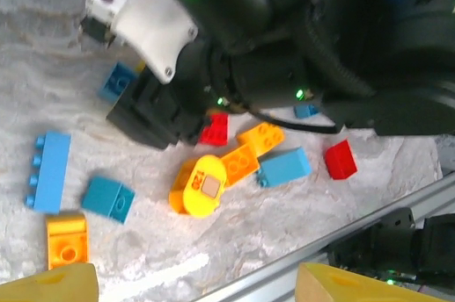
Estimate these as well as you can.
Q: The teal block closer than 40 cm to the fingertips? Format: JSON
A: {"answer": true}
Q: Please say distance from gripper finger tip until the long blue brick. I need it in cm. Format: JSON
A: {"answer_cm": 21.0}
